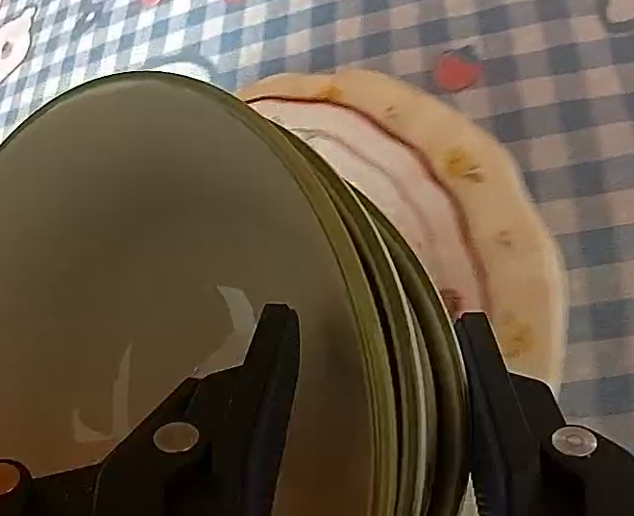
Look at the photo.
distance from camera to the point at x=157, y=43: 14in
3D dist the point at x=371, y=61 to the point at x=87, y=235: 7in
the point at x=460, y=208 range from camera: 7in
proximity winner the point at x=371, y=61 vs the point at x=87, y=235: the point at x=87, y=235
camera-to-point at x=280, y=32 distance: 12in
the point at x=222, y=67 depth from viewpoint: 12in
